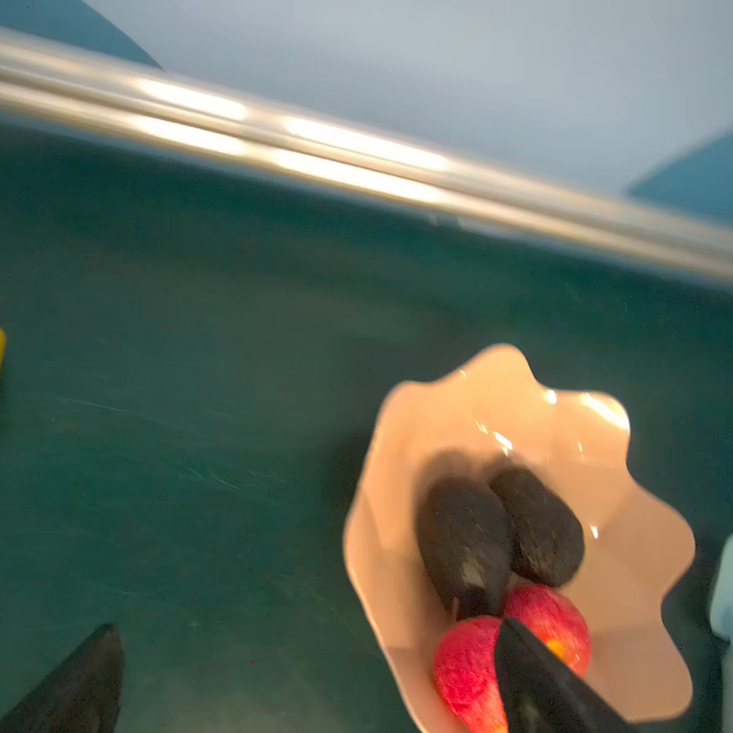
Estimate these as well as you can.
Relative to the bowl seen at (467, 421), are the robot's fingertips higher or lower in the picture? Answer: lower
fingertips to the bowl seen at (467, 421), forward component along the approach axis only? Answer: roughly 19.2 cm
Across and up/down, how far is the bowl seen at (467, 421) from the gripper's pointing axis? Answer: right 11.5 cm, down 7.4 cm
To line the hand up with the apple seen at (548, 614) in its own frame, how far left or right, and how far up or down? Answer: right 14.1 cm, down 13.8 cm
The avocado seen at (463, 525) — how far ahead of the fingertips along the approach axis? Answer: roughly 12.5 cm
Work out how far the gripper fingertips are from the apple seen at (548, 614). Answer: roughly 21.9 cm
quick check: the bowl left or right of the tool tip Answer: right
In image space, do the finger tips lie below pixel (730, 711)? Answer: no
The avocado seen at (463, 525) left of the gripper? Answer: no
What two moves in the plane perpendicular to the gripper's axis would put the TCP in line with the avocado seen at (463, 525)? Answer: right 9.4 cm, down 10.1 cm
